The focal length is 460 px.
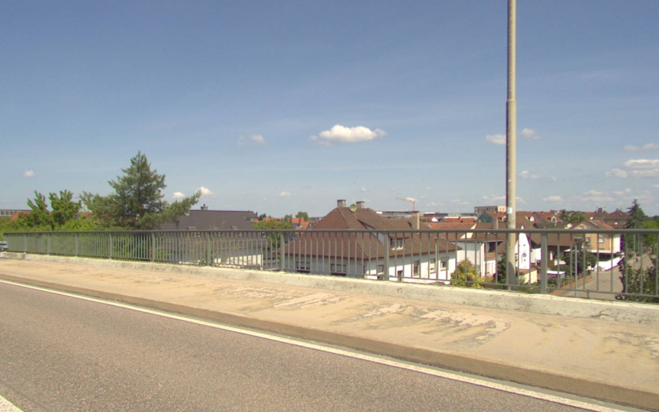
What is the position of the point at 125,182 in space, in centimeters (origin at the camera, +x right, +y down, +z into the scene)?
(-900, -100, 1955)

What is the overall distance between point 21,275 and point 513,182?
12.9 meters

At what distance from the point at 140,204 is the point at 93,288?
11538 mm

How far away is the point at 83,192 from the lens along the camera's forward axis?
19.3 meters

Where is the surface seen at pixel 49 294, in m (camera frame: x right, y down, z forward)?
(-6.14, 1.89, 9.53)

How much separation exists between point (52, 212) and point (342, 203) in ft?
74.9

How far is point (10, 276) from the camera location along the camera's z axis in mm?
12225

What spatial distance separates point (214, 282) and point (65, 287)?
3437 millimetres

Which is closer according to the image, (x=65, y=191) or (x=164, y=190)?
(x=164, y=190)

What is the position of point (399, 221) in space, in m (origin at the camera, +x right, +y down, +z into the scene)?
(6.96, 1.56, 46.87)

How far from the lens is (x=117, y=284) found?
32.6ft

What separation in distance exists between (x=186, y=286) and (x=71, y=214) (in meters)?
27.8

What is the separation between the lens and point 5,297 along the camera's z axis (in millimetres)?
9174

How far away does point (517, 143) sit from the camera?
286 inches

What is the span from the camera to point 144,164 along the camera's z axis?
63.2 feet

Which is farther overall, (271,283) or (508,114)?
(271,283)

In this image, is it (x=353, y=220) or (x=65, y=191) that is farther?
(x=353, y=220)

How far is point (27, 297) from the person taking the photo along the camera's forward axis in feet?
30.5

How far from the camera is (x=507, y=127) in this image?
7.16 m

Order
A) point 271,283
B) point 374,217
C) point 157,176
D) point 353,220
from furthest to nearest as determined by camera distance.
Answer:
point 374,217 > point 353,220 > point 157,176 > point 271,283

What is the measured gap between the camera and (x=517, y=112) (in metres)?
7.27

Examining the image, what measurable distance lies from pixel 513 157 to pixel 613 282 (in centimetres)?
216

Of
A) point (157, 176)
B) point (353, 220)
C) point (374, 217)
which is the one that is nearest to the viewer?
point (157, 176)
